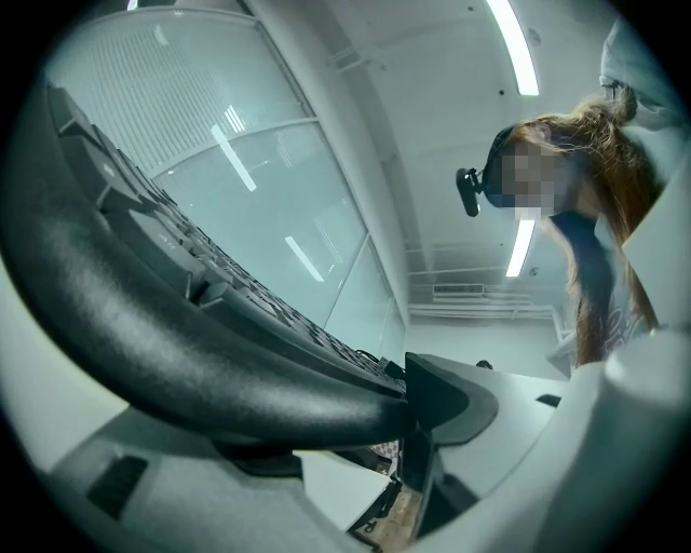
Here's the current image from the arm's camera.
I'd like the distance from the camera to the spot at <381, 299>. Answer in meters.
around 1.853 meters
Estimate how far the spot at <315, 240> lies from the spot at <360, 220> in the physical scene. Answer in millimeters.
around 633 millimeters
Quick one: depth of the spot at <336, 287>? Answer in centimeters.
around 109.6 centimeters
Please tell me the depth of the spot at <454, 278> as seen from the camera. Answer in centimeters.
around 284.5 centimeters
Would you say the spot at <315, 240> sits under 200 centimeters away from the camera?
yes
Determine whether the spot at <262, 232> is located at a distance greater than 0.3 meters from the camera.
yes
